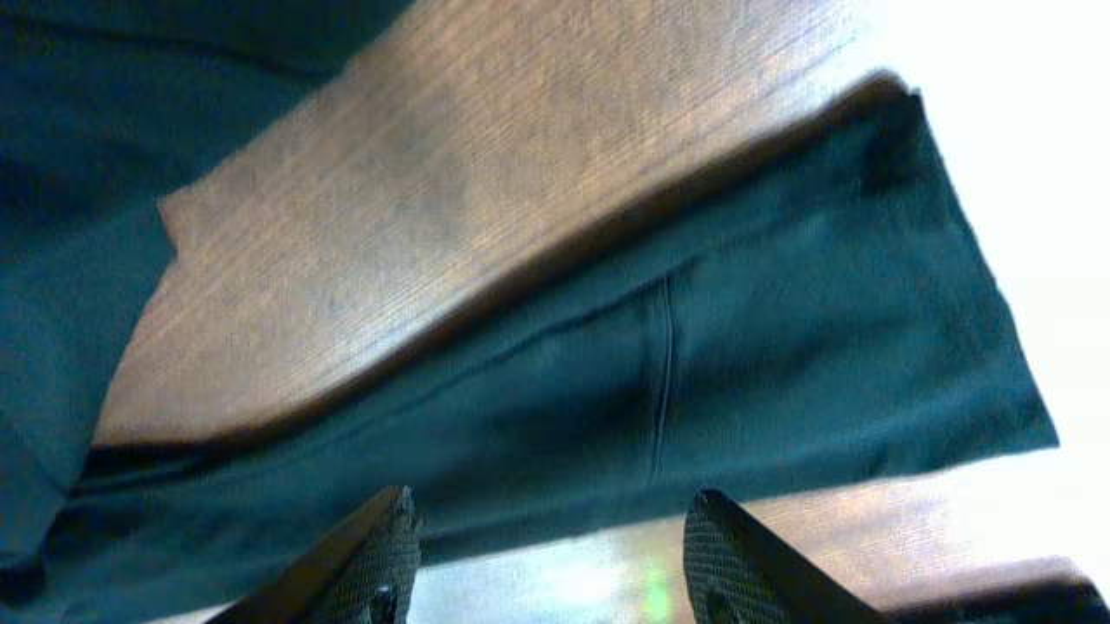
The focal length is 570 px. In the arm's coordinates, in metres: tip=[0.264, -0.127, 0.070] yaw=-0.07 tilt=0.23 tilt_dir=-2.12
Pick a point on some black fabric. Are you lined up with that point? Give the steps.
Black fabric: at (772, 354)
Where the gripper would land: (581, 271)
Gap right in the picture ≈ 0.058 m
Gap up in the picture ≈ -0.026 m
Picture right, in the arm's axes = (cos(yaw), sin(yaw)) = (cos(-0.07), sin(-0.07)) = (0.998, -0.070)
Picture up, in the arm's axes = (-sin(yaw), cos(yaw)) = (0.070, 0.998)
Move = gap right · picture right + gap up · picture up = 0.058 · (0.998, -0.070) + (-0.026) · (0.070, 0.998) = (0.056, -0.030) m
New position = tip + move = (0.264, -0.127) + (0.056, -0.030) = (0.320, -0.157) m
Distance to move = √(0.056² + (-0.030)²) = 0.064 m
Lined up (within 0.02 m)? 0.064 ≥ 0.02, so no
